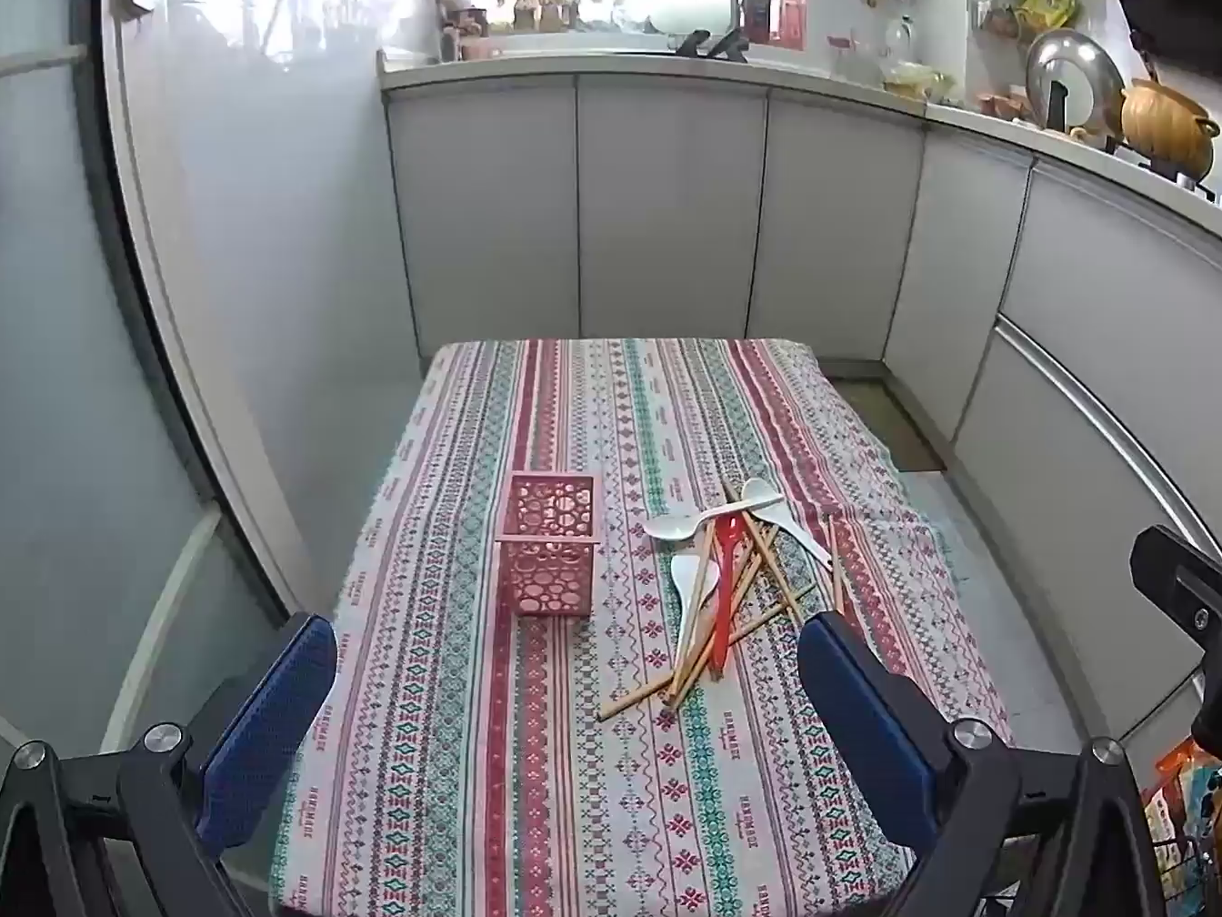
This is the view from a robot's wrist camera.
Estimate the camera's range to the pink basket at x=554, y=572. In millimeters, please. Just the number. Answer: 433
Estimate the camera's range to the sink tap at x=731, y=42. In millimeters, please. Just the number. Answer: 935
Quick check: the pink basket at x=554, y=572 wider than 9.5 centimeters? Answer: No
